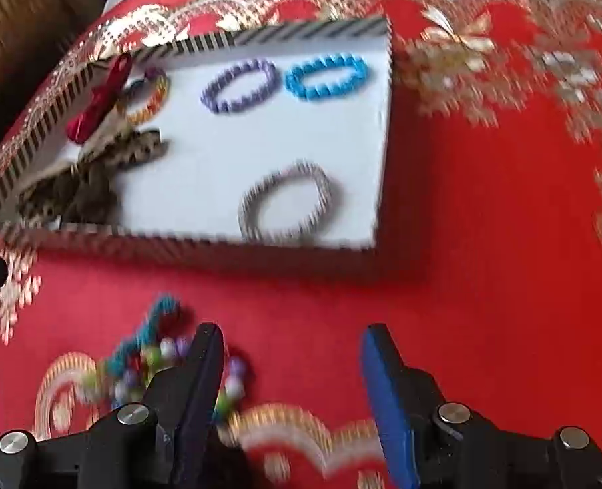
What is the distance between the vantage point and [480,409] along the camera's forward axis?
0.544 ft

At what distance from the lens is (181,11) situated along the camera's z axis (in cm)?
42.1

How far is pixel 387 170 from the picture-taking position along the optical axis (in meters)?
0.254

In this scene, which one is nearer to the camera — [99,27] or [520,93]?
[520,93]

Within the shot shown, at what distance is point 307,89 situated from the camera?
0.304m

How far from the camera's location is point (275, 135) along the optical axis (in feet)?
0.955

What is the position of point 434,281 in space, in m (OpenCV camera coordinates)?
(0.070, 0.019, 0.206)

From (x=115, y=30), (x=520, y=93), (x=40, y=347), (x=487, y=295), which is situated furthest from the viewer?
(x=115, y=30)

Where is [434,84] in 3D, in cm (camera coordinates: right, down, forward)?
(10.5, -12.4, 29.4)

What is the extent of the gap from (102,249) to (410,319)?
0.636 feet

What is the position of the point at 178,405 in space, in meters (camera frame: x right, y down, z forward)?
(-0.026, 0.035, 0.081)

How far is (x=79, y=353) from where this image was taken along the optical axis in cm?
22.6

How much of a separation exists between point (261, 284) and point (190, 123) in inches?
6.73

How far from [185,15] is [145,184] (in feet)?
0.837

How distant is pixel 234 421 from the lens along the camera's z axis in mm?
187

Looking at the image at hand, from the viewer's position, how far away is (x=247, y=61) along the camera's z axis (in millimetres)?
359

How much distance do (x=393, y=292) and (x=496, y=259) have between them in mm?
60

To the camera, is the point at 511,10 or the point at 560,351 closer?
the point at 560,351

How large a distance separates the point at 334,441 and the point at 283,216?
13.3 cm

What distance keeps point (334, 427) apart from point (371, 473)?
28 millimetres

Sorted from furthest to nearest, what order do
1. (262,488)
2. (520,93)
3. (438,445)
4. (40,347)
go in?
(520,93) → (40,347) → (262,488) → (438,445)

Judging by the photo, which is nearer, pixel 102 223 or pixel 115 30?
pixel 102 223

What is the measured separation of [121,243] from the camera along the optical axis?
23.2 cm
